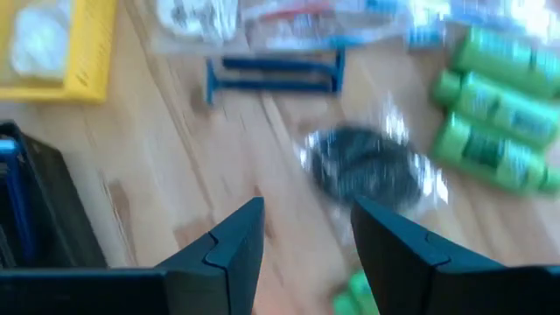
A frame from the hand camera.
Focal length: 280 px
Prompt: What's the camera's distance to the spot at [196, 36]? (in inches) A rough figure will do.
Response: 10 in

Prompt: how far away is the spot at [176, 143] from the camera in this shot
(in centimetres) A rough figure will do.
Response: 26 cm

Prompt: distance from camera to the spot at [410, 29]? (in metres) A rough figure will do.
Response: 0.25 m

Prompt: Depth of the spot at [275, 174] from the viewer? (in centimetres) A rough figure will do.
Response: 25 cm

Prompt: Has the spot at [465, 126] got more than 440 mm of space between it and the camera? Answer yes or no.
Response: no

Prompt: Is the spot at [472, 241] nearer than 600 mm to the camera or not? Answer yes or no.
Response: yes

